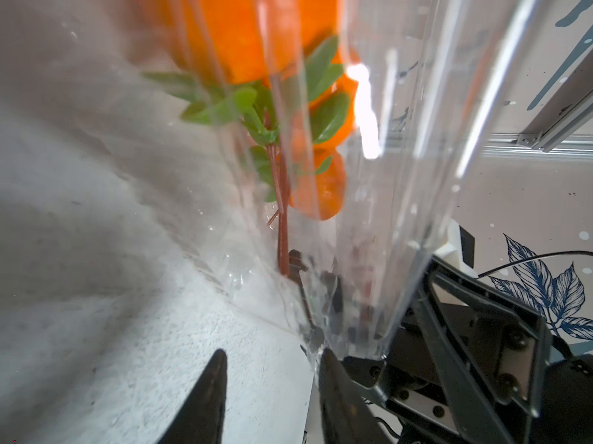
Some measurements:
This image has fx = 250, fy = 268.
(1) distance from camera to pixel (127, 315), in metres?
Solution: 0.086 metres
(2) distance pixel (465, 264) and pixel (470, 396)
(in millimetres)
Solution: 114 millimetres
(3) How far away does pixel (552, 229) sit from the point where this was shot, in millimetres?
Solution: 592 millimetres
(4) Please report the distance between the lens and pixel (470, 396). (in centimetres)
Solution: 11.0 centimetres
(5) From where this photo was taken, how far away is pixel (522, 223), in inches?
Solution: 24.0 inches
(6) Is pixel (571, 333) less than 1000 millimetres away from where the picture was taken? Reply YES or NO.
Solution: YES
